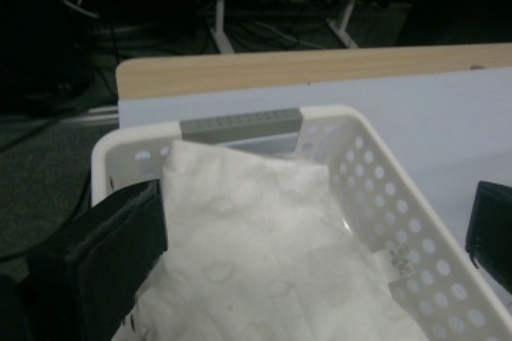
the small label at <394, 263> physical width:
2.0 cm
